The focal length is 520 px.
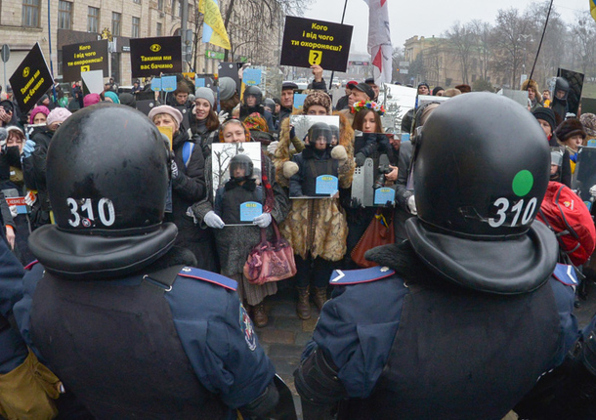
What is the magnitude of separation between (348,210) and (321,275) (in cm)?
74

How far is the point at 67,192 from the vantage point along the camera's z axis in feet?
5.55

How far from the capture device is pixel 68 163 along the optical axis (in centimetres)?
169

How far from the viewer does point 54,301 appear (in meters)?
1.77

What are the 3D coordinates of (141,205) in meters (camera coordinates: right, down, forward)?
(-0.53, -0.01, 1.75)

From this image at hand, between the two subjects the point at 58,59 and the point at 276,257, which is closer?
the point at 276,257

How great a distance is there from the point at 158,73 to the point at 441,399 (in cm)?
833

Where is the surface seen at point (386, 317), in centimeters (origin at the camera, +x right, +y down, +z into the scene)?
(29, 35, 169)

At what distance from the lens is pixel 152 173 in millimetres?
1792

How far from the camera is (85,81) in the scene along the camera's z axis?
27.7 ft

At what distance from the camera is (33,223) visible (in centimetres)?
534

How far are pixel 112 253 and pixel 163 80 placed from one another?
778cm

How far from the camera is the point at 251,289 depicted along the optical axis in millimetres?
4852

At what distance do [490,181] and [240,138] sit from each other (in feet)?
11.3

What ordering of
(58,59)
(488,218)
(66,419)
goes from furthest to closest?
1. (58,59)
2. (66,419)
3. (488,218)

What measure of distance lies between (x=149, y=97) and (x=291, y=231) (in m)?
6.97

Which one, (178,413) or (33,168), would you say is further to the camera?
(33,168)

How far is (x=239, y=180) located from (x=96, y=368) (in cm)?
283

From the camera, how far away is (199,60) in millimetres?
53688

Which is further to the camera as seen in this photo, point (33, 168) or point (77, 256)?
point (33, 168)

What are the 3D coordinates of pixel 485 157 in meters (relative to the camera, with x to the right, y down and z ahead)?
(0.57, -0.16, 1.59)

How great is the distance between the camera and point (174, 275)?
178cm

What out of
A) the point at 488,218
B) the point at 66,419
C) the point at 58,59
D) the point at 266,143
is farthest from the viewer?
the point at 58,59
